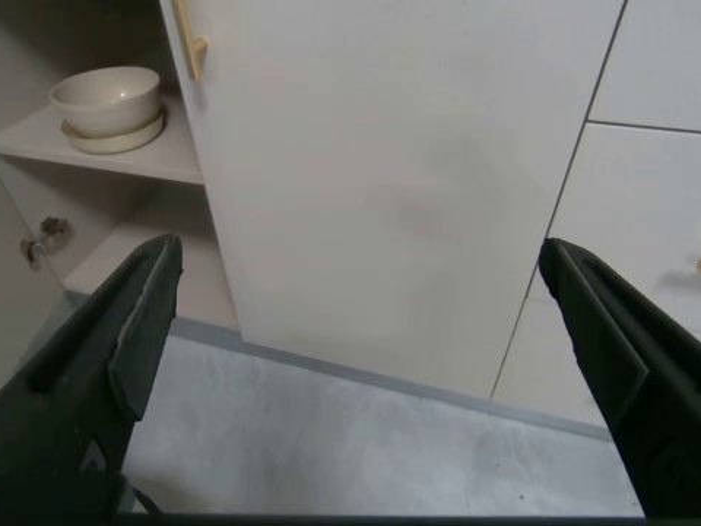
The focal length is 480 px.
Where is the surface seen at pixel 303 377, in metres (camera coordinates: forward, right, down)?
(0.874, -0.088, 0.209)

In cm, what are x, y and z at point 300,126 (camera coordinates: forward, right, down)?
(50.1, -5.4, -14.3)

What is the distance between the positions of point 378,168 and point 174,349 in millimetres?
615

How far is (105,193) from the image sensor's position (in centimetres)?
94.2

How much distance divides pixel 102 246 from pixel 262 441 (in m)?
0.513

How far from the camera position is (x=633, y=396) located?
0.282ft

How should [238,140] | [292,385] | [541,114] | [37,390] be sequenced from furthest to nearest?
[292,385] > [238,140] > [541,114] > [37,390]

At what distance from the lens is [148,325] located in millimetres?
95

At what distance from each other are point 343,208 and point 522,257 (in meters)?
0.207

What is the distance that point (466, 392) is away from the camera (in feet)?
2.397

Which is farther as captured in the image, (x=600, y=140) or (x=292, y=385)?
(x=292, y=385)

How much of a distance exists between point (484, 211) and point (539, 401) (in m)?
0.342

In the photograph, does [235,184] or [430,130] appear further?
[235,184]

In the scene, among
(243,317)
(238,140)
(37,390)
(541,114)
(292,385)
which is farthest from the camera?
(292,385)

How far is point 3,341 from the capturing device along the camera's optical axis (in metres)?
0.794

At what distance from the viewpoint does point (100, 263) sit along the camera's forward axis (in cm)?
92.5

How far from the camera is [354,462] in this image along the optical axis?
764mm

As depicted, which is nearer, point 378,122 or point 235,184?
point 378,122

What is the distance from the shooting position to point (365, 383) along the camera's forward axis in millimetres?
860

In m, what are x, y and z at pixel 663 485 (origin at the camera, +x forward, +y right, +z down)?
(0.080, 0.051, 0.036)

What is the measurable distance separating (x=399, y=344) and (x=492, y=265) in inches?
7.95

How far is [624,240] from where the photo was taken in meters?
0.499

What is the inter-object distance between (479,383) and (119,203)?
2.574 ft
